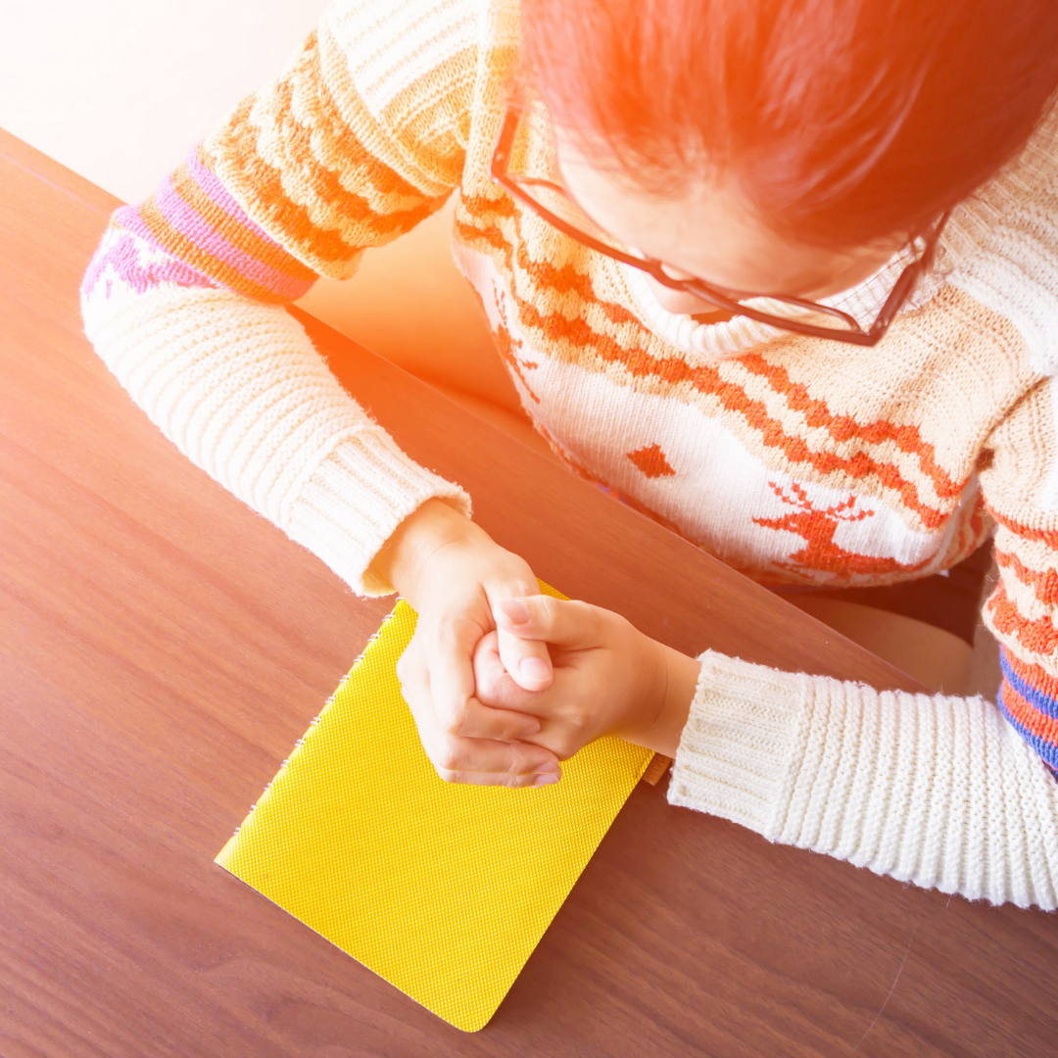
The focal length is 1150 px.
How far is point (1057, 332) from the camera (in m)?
0.41
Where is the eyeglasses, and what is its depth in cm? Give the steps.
Position in the image: (718, 298)
Edges: (490, 170), (889, 319)
Size in pixels = sqrt((889 - 490)^2 + (319 - 170)^2) = 426 px
Real size ≈ 15.5 cm
Distance = focal length * real size / size in pixels = 1150 * 15.5 / 426 = 41.8 cm
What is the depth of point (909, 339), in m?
0.45
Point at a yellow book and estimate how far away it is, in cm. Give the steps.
Position in the image: (422, 844)
Edges: (266, 791), (568, 891)
Size in pixels = sqrt((568 - 266)^2 + (891 - 791)^2) = 318 px
Real size ≈ 13.0 cm
Distance = focal length * real size / size in pixels = 1150 * 13.0 / 318 = 47.0 cm
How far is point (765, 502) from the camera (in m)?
0.54
